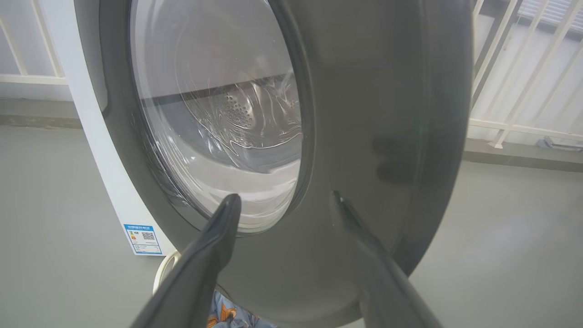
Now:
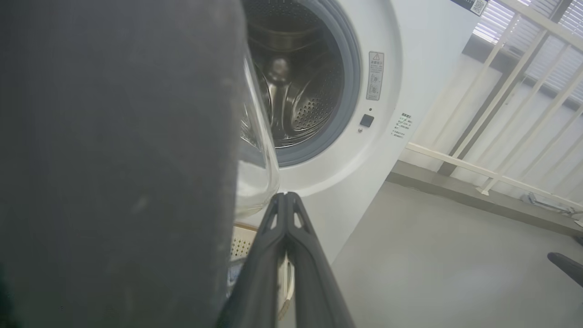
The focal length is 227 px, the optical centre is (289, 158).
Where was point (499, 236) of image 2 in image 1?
[521, 187]
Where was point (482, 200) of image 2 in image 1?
[497, 154]
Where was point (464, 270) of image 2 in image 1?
[491, 230]
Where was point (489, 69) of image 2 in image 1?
[480, 17]
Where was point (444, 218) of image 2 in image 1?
[462, 181]
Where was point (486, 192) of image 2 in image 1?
[500, 145]
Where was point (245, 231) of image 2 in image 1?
hidden
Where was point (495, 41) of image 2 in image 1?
out of view
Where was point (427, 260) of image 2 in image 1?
[451, 227]
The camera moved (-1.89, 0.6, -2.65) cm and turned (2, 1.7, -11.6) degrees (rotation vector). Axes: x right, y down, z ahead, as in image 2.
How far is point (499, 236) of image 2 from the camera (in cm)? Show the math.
Same point in image 1: (521, 187)
Lens distortion: too large to triangulate
Estimated depth ≈ 111.3 cm
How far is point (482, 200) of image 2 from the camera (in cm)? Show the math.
Same point in image 1: (497, 154)
Lens distortion: too large to triangulate
Estimated depth ≈ 127.4 cm
